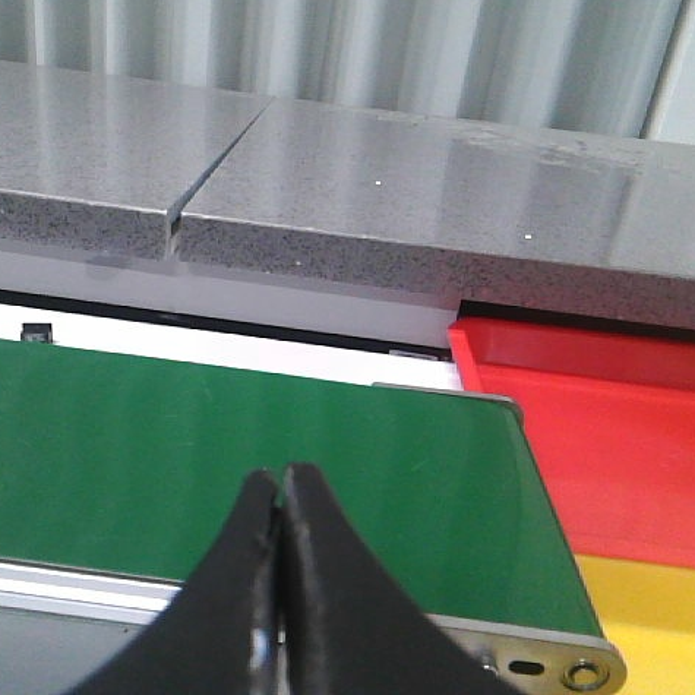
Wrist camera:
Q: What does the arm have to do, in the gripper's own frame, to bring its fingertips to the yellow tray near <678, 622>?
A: Right 18.0 centimeters, down 17.5 centimeters, forward 17.0 centimeters.
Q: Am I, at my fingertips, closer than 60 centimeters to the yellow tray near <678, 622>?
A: Yes.
